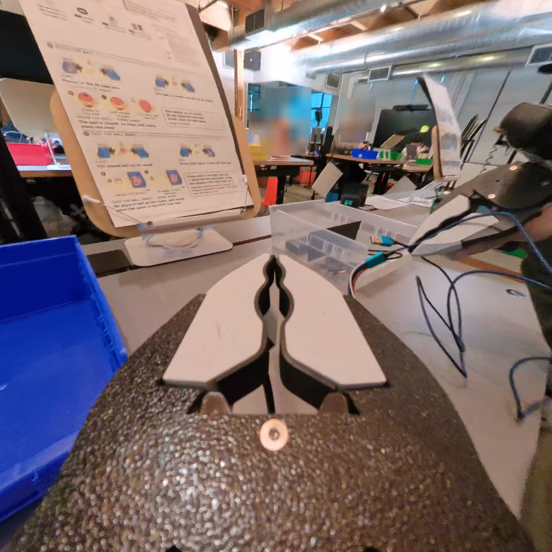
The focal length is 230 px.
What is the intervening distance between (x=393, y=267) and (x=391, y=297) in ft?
0.377

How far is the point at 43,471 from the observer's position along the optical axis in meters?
0.156

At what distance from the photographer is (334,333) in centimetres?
7.7

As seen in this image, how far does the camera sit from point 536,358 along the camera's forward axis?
1.110ft

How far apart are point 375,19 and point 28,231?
22.731 feet

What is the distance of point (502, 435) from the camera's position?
0.241m

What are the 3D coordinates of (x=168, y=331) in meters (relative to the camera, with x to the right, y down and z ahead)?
(-0.036, 0.019, 0.078)

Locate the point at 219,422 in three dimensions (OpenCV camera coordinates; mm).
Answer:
(-12, 32, 51)

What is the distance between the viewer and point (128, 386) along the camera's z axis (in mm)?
62

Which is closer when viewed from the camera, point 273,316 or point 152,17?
point 273,316

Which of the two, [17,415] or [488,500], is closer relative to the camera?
[488,500]

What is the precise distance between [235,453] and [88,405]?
0.279m

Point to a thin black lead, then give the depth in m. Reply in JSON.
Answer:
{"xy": [269, 388], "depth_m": 0.263}

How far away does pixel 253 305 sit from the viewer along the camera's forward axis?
89mm

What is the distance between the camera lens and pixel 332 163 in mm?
3440

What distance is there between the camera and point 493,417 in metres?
0.258

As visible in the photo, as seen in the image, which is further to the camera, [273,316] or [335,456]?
[273,316]

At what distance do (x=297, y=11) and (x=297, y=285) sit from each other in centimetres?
560.4
